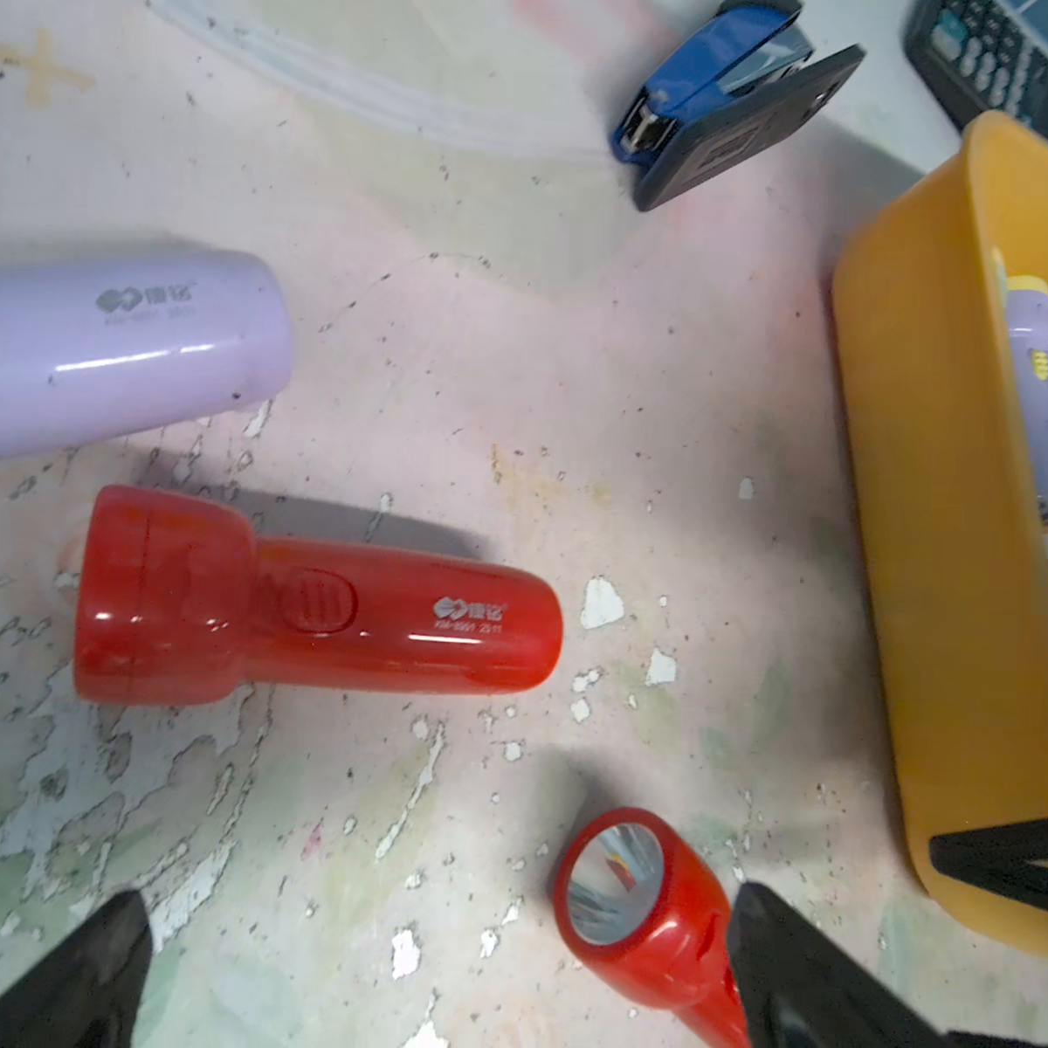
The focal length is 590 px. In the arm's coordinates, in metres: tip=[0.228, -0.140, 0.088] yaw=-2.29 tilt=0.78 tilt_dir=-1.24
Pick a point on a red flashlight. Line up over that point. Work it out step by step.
Red flashlight: pixel (641, 904)
Where the gripper would land: (313, 805)
Gap right in the image: about 0.085 m
Gap up in the image: about -0.026 m
Image right, in the arm's axes = (cos(yaw), sin(yaw)) = (cos(-2.29), sin(-2.29)) = (-0.659, -0.752)
Image up, in the arm's axes = (-sin(yaw), cos(yaw)) = (0.752, -0.659)
Move = gap right * image right + gap up * image up = 0.085 * (-0.659, -0.752) + (-0.026) * (0.752, -0.659) = (-0.076, -0.047) m
Goal = tip + move = (0.228, -0.140) + (-0.076, -0.047) = (0.152, -0.187) m
Length of the move = sqrt((-0.076)^2 + (-0.047)^2) = 0.089 m
Already lined up (within 0.02 m)? 0.089 >= 0.02, so no
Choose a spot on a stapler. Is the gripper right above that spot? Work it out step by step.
Stapler: pixel (734, 89)
Where the gripper would land: (313, 805)
Gap right in the image: about 0.167 m
Gap up in the image: about 0.271 m
Image right, in the arm's axes = (cos(yaw), sin(yaw)) = (cos(-2.29), sin(-2.29)) = (-0.659, -0.752)
Image up, in the arm's axes = (-sin(yaw), cos(yaw)) = (0.752, -0.659)
Move = gap right * image right + gap up * image up = 0.167 * (-0.659, -0.752) + 0.271 * (0.752, -0.659) = (0.094, -0.304) m
Goal = tip + move = (0.228, -0.140) + (0.094, -0.304) = (0.322, -0.444) m
Length of the move = sqrt(0.094^2 + (-0.304)^2) = 0.318 m
Lined up (within 0.02 m)? 0.318 >= 0.02, so no
